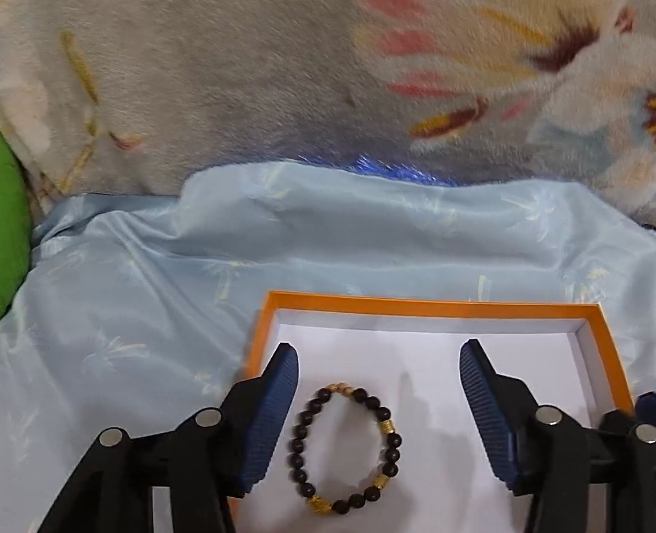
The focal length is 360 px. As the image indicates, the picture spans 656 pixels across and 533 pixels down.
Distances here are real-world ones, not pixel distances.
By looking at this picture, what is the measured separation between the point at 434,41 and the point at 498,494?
0.851 feet

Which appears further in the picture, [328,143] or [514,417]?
[328,143]

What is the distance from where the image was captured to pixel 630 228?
0.203 meters

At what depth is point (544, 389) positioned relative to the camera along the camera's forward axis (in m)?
0.173

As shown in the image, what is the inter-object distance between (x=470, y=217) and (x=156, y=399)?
0.228 metres

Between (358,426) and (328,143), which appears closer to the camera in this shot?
(358,426)

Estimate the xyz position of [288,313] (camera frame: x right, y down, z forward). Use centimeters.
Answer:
(-2.3, 2.7, 20.5)

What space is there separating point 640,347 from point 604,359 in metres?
0.052

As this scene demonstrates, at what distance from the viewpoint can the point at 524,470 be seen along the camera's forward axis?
0.192ft

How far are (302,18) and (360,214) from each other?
131mm

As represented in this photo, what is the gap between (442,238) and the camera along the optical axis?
220mm

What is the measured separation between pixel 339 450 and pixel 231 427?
10.2cm

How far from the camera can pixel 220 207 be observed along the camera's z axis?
228 millimetres

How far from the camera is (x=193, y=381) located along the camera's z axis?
7.76 inches

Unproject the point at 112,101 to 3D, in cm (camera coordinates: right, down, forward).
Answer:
(-17.7, -12.6, 22.3)

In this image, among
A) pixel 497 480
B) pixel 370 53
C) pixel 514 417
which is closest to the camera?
pixel 514 417

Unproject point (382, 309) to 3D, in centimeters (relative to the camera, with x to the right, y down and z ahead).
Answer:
(3.0, 2.4, 19.5)

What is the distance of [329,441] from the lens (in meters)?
0.166

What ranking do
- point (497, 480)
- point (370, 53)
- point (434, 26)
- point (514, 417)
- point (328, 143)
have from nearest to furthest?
point (514, 417) < point (497, 480) < point (434, 26) < point (370, 53) < point (328, 143)

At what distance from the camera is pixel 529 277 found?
218mm

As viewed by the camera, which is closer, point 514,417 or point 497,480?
point 514,417

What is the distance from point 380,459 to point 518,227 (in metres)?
0.172

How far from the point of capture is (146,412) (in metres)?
0.178
